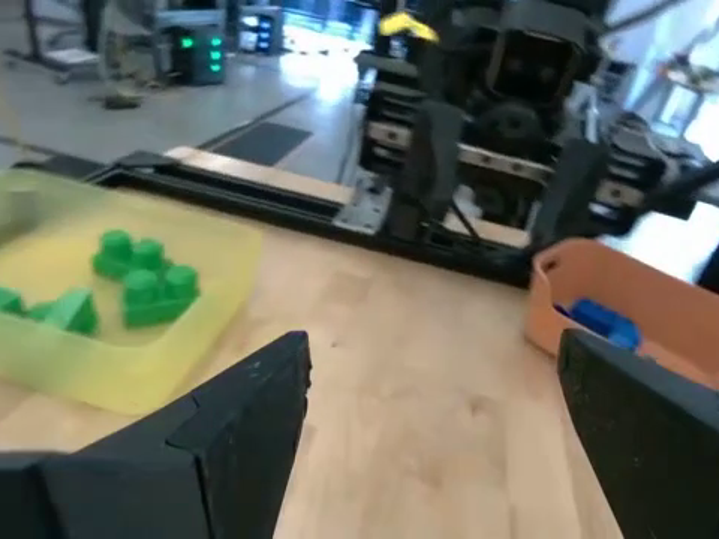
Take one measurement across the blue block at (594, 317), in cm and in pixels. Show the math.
Physical size ~ 4.2 cm
Edges: (574, 306), (612, 327)
Size in pixels = sqrt((612 - 574)**2 + (327 - 306)**2) = 43 px
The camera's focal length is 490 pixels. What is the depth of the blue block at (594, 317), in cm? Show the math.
Depth = focal length * physical size / size in pixels = 490 * 4.2 / 43 = 47.9 cm
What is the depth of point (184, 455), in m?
0.058
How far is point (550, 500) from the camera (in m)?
0.330
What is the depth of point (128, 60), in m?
4.223
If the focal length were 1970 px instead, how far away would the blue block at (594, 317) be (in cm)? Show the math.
Depth = focal length * physical size / size in pixels = 1970 * 4.2 / 43 = 192.4 cm
